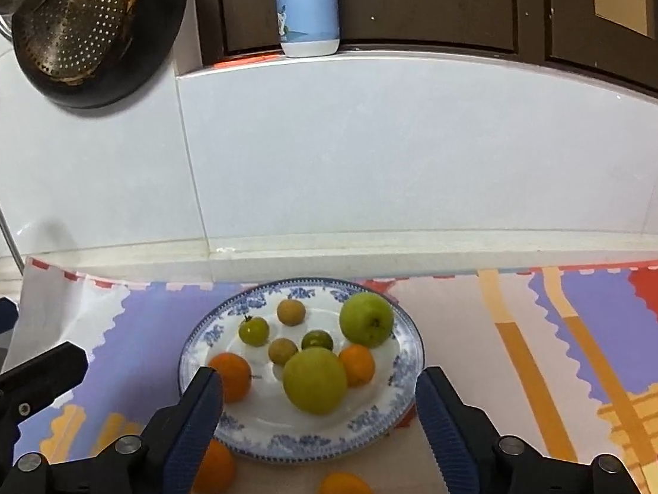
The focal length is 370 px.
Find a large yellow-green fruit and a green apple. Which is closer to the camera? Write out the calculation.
Large yellow-green fruit: pixel (315, 378), depth: about 25.3 cm
Green apple: pixel (365, 314), depth: about 30.9 cm
Depths: 25.3 < 30.9
Answer: large yellow-green fruit
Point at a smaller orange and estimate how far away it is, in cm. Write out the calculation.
Location: (355, 356)
Edge pixels: (352, 344), (364, 384)
Apparent size = sqrt((364 - 352)^2 + (384 - 344)^2) = 42 px
Real size: about 3.4 cm
Depth = focal length * real size / apparent size = 370 * 3.4 / 42 = 30.0 cm
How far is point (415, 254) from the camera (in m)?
0.388
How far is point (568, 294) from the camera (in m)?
0.361
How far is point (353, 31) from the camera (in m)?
0.331
